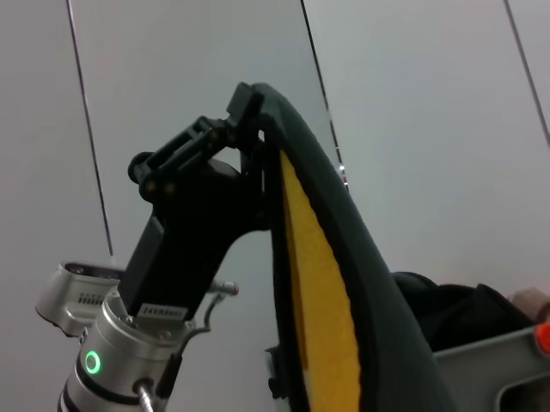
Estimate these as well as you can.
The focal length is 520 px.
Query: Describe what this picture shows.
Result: A silver and black robot arm with a lit green ring holds a dark gripper with a yellow inner strip in front of pale wall panels, with a grey object and some black material at the right.
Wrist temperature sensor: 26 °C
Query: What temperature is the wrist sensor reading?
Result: The wrist sensor reads 26 °C.
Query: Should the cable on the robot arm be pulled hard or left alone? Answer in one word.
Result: Alone
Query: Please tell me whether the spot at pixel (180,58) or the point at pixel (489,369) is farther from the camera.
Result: That would be the spot at pixel (180,58).
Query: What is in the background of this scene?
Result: Pale panels with thin dark seams
